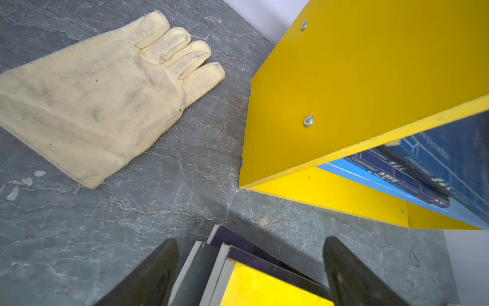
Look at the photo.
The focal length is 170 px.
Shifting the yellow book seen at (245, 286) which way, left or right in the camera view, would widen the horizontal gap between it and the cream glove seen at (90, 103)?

right

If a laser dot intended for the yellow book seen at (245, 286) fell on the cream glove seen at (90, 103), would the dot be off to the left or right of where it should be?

left

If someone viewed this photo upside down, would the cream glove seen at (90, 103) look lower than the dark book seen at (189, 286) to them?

yes

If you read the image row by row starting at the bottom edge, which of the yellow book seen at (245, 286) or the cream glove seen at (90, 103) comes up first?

the yellow book

